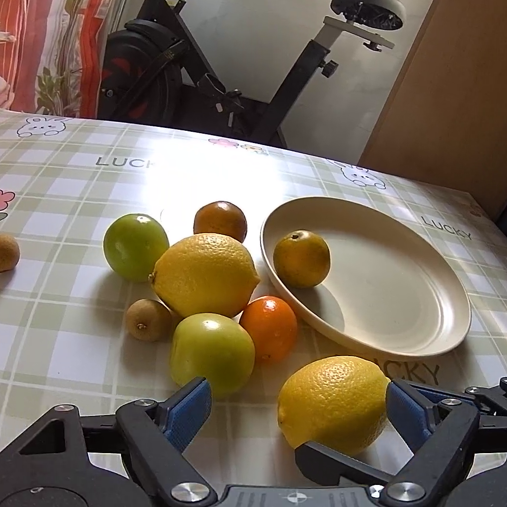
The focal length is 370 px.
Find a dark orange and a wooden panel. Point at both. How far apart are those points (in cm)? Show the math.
Dark orange: pixel (221, 222), depth ≈ 26.2 cm
Wooden panel: pixel (477, 89), depth ≈ 53.2 cm
Offset in the image plane ≈ 50.3 cm
Depth offset = 53.2 − 26.2 = 27.0 cm
Distance = √(offset in the image plane² + depth offset²) = √(50.3² + 27.0²) = 57.1 cm
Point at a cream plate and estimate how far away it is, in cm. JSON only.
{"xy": [408, 320], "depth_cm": 29.8}
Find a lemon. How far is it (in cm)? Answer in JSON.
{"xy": [335, 403], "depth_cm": 16.4}
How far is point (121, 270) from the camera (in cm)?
22.0
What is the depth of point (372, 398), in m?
0.171
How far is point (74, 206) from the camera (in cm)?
27.1
